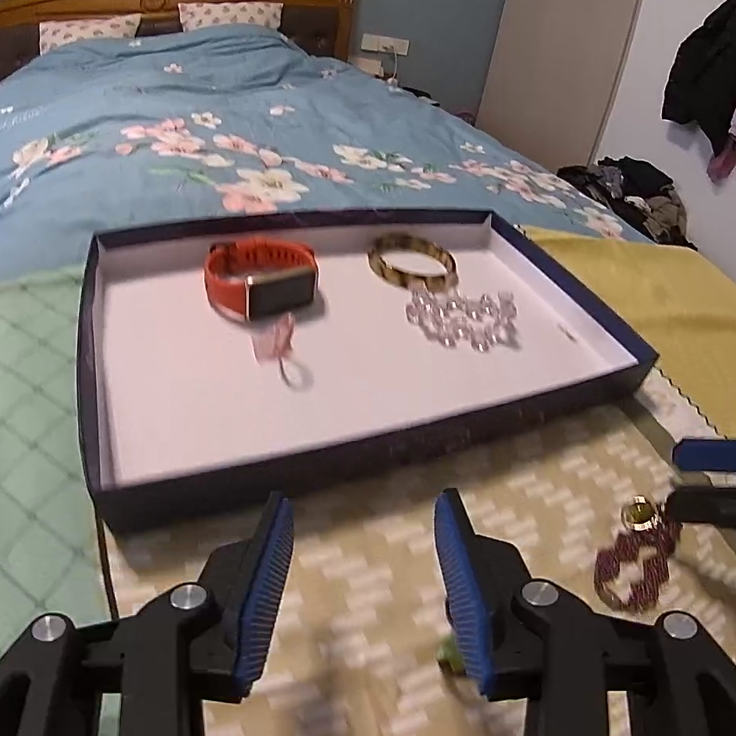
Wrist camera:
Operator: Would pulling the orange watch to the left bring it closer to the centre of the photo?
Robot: no
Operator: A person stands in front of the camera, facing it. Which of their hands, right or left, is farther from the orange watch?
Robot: left
